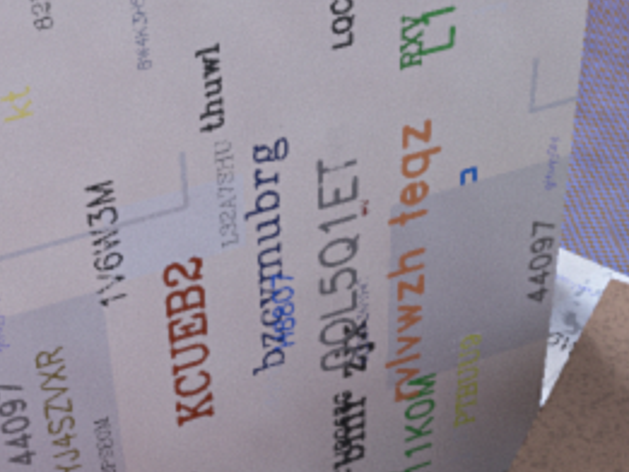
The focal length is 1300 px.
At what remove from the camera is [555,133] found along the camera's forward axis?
41.8 cm

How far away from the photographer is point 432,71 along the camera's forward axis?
382 millimetres

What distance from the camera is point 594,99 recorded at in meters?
2.19

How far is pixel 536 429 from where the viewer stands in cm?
41.3

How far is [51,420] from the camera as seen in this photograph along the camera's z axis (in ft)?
1.28

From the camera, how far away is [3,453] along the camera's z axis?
1.281 feet
